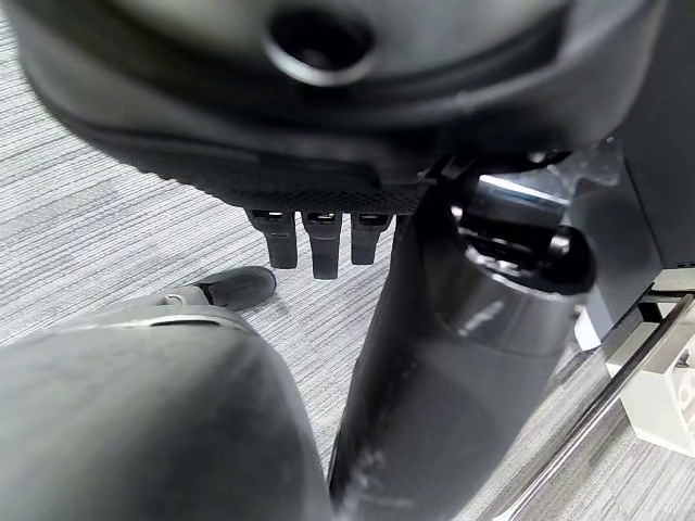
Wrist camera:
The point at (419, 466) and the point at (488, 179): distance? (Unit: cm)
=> The distance is about 7.5cm.
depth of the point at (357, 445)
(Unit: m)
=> Somewhere near 0.093m.
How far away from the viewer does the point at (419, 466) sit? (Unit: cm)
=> That's 8.9cm.
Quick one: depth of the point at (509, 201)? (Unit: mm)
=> 65mm, roughly.
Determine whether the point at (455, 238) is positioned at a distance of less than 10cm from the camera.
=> yes
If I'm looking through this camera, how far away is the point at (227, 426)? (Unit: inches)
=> 4.9in, roughly.
